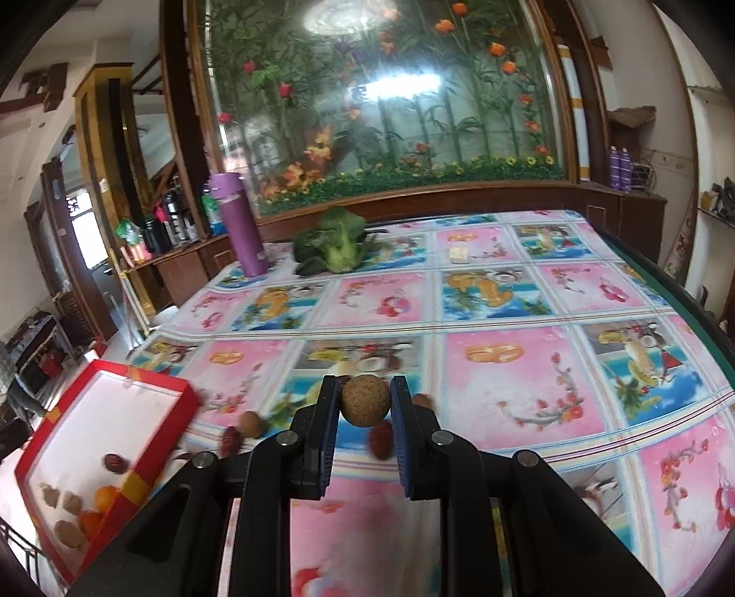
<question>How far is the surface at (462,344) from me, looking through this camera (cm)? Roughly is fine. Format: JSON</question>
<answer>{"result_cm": 25}</answer>
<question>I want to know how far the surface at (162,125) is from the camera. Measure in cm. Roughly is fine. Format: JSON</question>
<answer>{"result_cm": 316}</answer>
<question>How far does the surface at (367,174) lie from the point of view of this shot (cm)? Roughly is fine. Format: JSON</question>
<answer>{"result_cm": 126}</answer>
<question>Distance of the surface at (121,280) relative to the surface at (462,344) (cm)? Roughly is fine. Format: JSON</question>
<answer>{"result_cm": 231}</answer>
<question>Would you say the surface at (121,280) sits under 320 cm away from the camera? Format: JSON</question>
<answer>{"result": true}</answer>
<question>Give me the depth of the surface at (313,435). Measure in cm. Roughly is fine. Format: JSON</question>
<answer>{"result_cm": 8}</answer>
